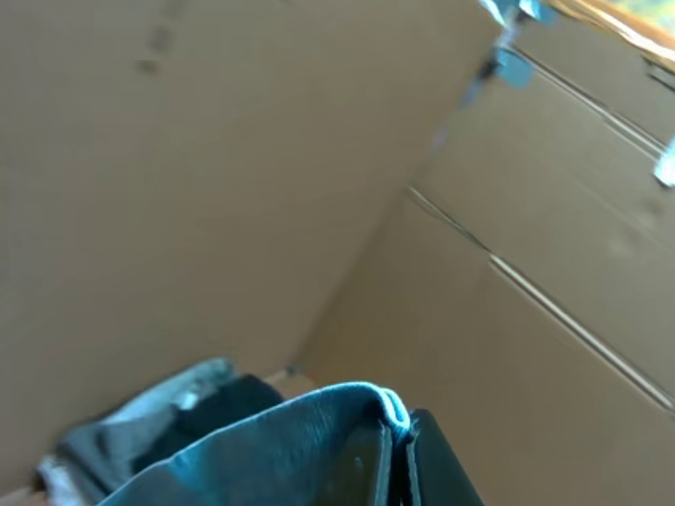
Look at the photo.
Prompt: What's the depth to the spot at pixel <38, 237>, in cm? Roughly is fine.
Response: Approx. 45cm.

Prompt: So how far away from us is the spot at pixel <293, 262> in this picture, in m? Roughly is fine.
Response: Approx. 0.83m.

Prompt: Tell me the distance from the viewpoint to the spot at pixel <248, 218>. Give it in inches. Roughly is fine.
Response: Approx. 26in.

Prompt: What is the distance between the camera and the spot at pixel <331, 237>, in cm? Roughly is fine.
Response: Approx. 87cm.

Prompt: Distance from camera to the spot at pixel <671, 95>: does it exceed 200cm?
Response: No.

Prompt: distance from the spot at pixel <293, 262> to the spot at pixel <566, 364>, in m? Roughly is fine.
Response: Approx. 0.48m.

